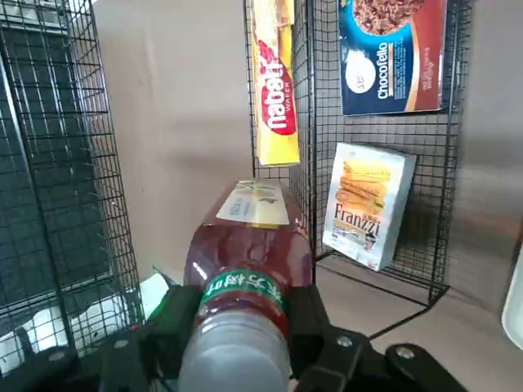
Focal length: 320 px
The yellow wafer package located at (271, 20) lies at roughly 25.9 centimetres from the camera.
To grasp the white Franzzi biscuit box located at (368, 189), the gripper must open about 10.1 centimetres.
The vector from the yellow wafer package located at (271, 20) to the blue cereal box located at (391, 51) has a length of 15.7 centimetres.
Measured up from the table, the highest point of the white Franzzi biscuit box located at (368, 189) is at 5.0 centimetres.
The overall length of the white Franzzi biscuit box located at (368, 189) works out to 16.0 centimetres.
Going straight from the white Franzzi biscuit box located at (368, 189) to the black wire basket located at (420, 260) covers 12.4 centimetres.
